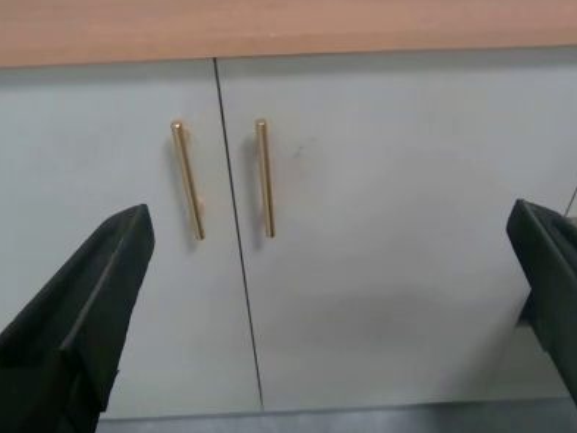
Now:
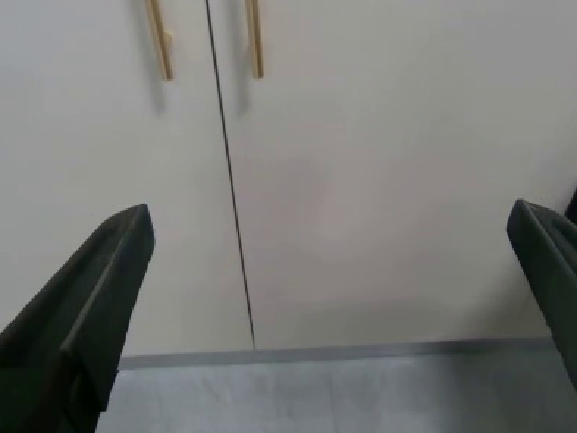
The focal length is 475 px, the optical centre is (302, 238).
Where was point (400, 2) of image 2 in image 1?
[381, 182]
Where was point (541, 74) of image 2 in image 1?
[496, 222]
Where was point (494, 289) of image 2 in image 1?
[467, 364]
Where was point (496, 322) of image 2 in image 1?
[471, 387]
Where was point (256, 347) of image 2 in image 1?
[263, 408]
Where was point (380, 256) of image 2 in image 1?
[370, 343]
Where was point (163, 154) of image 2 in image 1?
[192, 279]
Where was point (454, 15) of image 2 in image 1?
[424, 188]
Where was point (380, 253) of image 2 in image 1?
[369, 341]
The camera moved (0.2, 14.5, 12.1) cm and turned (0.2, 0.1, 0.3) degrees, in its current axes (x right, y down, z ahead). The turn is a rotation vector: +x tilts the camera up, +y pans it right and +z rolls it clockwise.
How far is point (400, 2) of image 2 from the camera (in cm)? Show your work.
In image 1: (381, 182)
Lens distortion: small
With the camera's turn undone = (381, 182) rotated by (-0.2, -0.1, -0.3) degrees = (380, 183)
Disparity in y = 183 - 2 = 181 px
Pixels from centre = 183 - 238 = -55 px
Depth = (focal length * move down - pixels from centre * move ahead) / disparity = (475 * 14.5 - (-55) * 12.1) / 181 = (6887.5 - (-665.5)) / 181 = 7553 / 181 = 41.7 cm
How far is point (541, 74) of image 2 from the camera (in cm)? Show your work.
In image 1: (496, 222)
Lens distortion: small
With the camera's turn undone = (496, 222) rotated by (-0.2, -0.1, -0.3) degrees = (495, 223)
Disparity in y = 223 - 74 = 149 px
Pixels from centre = 223 - 238 = -15 px
Depth = (focal length * move down - pixels from centre * move ahead) / disparity = (475 * 14.5 - (-15) * 12.1) / 149 = (6887.5 - (-181.5)) / 149 = 7069 / 149 = 47.4 cm
